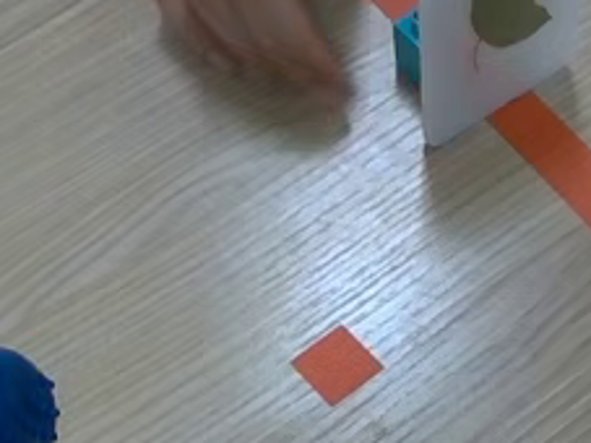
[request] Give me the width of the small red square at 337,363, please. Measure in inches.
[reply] 0.8 inches
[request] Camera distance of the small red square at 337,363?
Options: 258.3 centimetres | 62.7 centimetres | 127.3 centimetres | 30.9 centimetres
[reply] 30.9 centimetres
